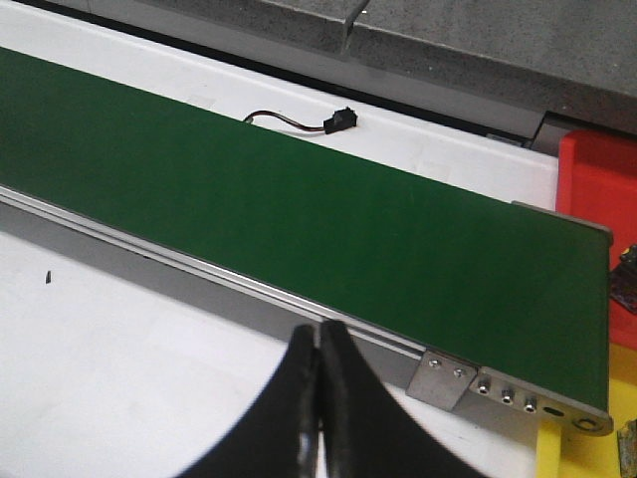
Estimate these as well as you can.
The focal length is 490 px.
From where the camera sits, does the spot at pixel (117,254) lie nearer than the spot at pixel (145,362)?
[1] No
[2] Yes
1
From where this photo was taken, how far away is the spot at pixel (357,181)?
[1] 58.0cm
[2] 84.1cm
[3] 40.0cm
[4] 27.6cm
3
Is the spot at pixel (171,78) further away from the camera than the spot at pixel (27,400)?
[1] No
[2] Yes
2
distance from camera to the spot at pixel (328,344)?
[1] 16.1cm
[2] 25.9cm
[3] 10.0cm
[4] 6.2cm
3
At what distance from the camera does the spot at pixel (353,64) appear?
[1] 56.3cm
[2] 33.5cm
[3] 11.9cm
[4] 20.0cm
1
what's the real distance the spot at pixel (117,254) to the spot at pixel (27,400)
[1] 24.9cm
[2] 13.2cm
[3] 47.2cm
2
What's the 3D distance the spot at pixel (171,78) to the spot at pixel (353,64)?
[1] 47.4cm
[2] 21.9cm
[3] 102.8cm
2
How much distance lies between the spot at pixel (328,344) and the spot at pixel (145,362), point to point?
[1] 30.3cm
[2] 18.1cm
1
